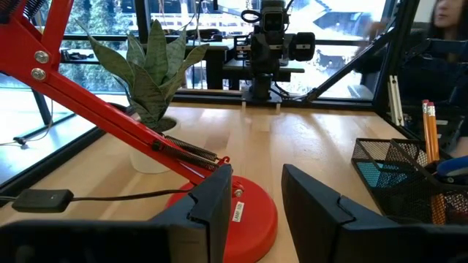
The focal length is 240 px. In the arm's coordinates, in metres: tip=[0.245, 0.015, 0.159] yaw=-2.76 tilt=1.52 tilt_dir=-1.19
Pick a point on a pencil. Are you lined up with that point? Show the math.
Pencil: pixel (437, 201)
Where the gripper would land if lowered straight down: below the picture
Gap right in the picture ≈ 0.212 m
Gap up in the picture ≈ 0.114 m
Picture right, in the arm's axes = (cos(yaw), sin(yaw)) = (cos(-2.76), sin(-2.76)) = (-0.928, -0.372)
Picture up, in the arm's axes = (-sin(yaw), cos(yaw)) = (0.372, -0.928)
Move = gap right × picture right + gap up × picture up = 0.212 × (-0.928, -0.372) + 0.114 × (0.372, -0.928) = (-0.154, -0.185) m
Goal = tip + move = (0.245, 0.015) + (-0.154, -0.185) = (0.091, -0.170) m
Length of the move = √((-0.154)² + (-0.185)²) = 0.241 m
Lined up (within 0.02 m)? 0.241 ≥ 0.02, so no
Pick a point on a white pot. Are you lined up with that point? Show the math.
White pot: pixel (147, 165)
Where the gripper would land if lowered straight down: below the picture
Gap right in the picture ≈ -0.160 m
Gap up in the picture ≈ 0.257 m
Picture right, in the arm's axes = (cos(yaw), sin(yaw)) = (cos(-2.76), sin(-2.76)) = (-0.928, -0.372)
Picture up, in the arm's axes = (-sin(yaw), cos(yaw)) = (0.372, -0.928)
Move = gap right × picture right + gap up × picture up = -0.160 × (-0.928, -0.372) + 0.257 × (0.372, -0.928) = (0.244, -0.179) m
Goal = tip + move = (0.245, 0.015) + (0.244, -0.179) = (0.489, -0.164) m
Length of the move = √(0.244² + (-0.179)²) = 0.303 m
Lined up (within 0.02 m)? 0.303 ≥ 0.02, so no
